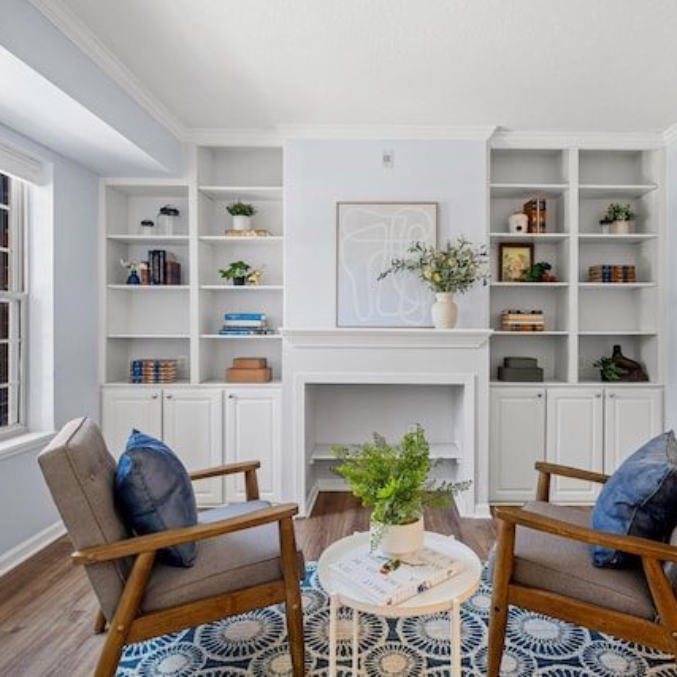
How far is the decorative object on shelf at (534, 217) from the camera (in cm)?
366.0
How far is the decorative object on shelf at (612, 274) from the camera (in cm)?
365.4
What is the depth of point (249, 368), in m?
3.574
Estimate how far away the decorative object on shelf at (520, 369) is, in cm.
357.0
